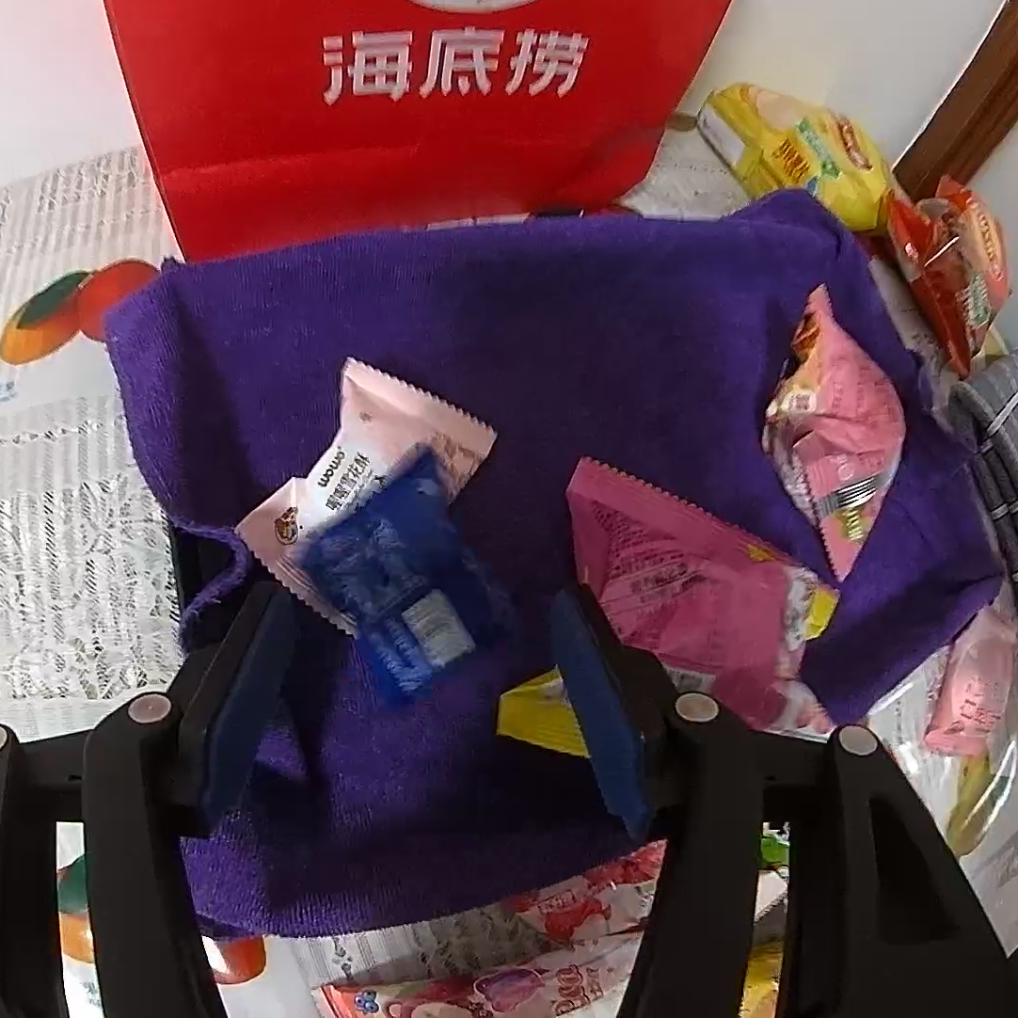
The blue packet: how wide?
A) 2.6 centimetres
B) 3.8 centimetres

B) 3.8 centimetres

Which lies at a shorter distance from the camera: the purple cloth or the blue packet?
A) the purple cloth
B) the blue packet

B) the blue packet

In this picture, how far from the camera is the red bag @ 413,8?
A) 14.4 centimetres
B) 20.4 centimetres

A) 14.4 centimetres

